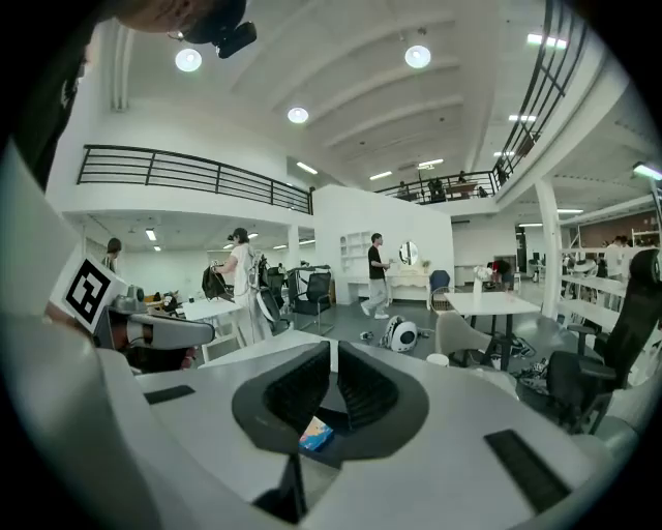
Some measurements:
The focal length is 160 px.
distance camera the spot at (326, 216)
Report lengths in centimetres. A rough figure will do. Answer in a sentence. The estimated depth of the spot at (326, 216) from the camera is 484 cm.
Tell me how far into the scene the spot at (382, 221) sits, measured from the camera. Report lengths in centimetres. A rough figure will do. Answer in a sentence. The distance from the camera to the spot at (382, 221) is 389 cm.
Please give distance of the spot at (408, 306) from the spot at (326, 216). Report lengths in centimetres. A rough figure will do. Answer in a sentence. distance from the spot at (408, 306) to the spot at (326, 216) is roughly 354 cm
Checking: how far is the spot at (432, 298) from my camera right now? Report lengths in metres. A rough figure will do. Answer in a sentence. From where the picture was taken, the spot at (432, 298) is about 3.13 m away.
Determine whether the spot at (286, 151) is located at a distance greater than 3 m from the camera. yes
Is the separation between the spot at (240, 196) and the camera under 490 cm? yes
